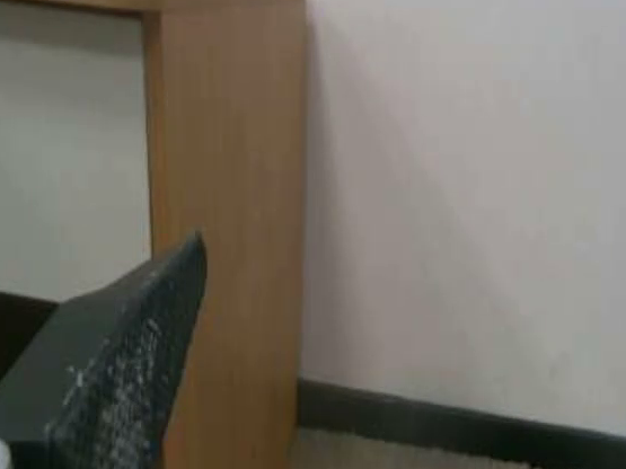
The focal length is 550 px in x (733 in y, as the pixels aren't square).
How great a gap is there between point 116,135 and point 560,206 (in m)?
0.507

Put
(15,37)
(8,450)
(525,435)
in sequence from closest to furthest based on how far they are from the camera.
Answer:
(8,450), (15,37), (525,435)

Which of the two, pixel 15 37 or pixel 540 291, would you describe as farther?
pixel 540 291

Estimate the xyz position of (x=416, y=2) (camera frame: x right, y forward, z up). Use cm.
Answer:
(12.0, 61.3, 19.9)

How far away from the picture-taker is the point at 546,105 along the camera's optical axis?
0.610 metres

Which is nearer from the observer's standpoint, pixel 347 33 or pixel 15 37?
pixel 15 37

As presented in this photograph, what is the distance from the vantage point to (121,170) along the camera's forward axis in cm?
36.6

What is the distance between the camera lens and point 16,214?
393 mm

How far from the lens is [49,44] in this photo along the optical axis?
0.356m

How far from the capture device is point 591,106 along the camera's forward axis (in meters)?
0.599

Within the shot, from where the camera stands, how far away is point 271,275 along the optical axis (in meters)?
0.598

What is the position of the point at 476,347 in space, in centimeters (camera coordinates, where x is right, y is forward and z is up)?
(21.9, 70.8, -11.3)

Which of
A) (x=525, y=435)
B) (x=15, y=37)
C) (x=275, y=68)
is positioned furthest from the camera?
(x=525, y=435)

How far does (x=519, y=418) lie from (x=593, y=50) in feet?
1.235

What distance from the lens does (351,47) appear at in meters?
0.642

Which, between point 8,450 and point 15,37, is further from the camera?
point 15,37

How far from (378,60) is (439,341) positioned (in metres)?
0.287

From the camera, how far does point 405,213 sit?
2.232 feet

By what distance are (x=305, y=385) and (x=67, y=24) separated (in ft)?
1.674

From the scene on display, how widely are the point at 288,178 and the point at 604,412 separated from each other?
482 millimetres

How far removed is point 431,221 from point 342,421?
0.836ft

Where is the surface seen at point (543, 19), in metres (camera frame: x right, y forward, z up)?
(0.260, 0.587, 0.183)

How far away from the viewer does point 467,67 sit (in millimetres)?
619
